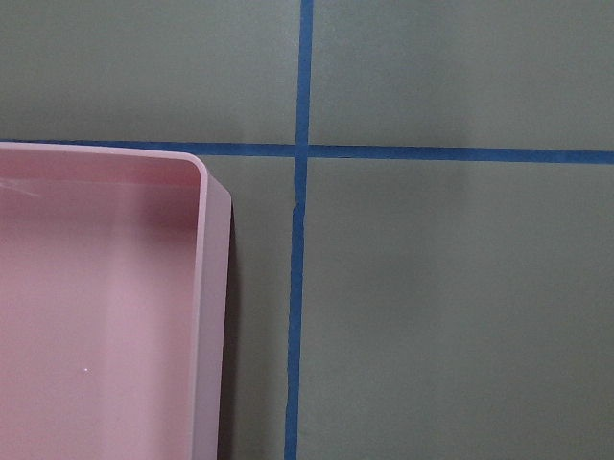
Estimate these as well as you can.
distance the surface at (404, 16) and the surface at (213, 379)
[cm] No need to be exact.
roughly 32 centimeters
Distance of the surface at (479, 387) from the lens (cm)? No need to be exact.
roughly 35 centimeters
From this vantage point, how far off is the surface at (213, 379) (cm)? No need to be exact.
roughly 32 centimeters
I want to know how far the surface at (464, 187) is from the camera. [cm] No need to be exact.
roughly 35 centimeters
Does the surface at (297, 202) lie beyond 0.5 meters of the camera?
nope
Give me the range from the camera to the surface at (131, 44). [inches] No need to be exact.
roughly 14 inches
